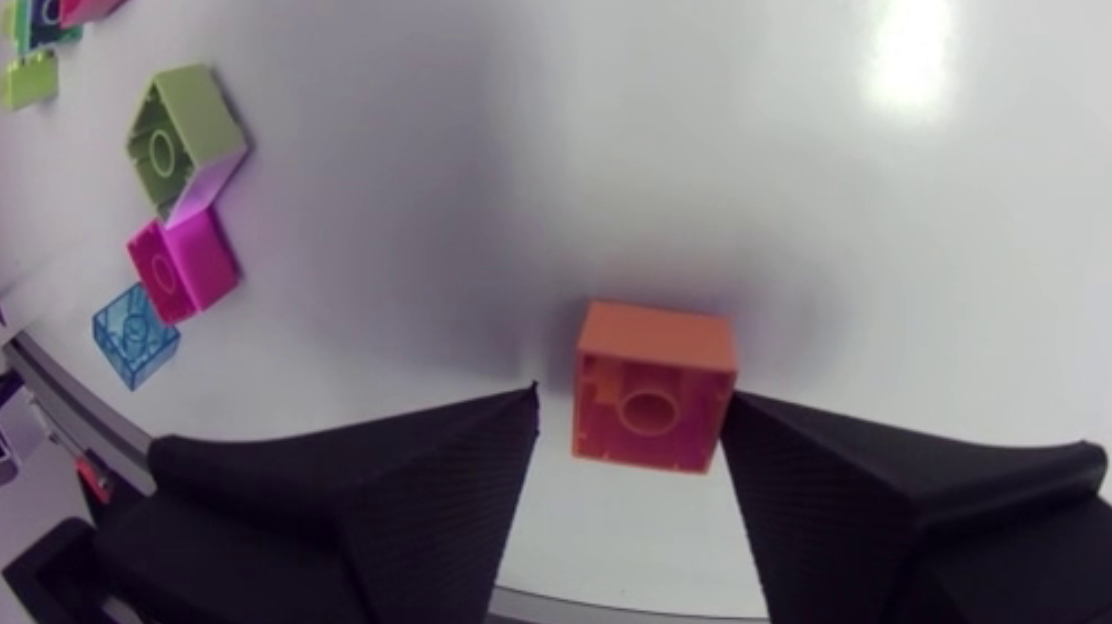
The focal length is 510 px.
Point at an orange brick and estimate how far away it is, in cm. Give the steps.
Location: (658, 367)
Edges: (577, 377), (728, 398)
Size in pixels = sqrt((728 - 577)^2 + (398 - 377)^2) = 152 px
Real size: about 3.4 cm
Depth = focal length * real size / size in pixels = 510 * 3.4 / 152 = 11.4 cm
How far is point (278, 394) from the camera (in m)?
0.15
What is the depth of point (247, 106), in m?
0.10
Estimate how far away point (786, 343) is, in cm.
11.8
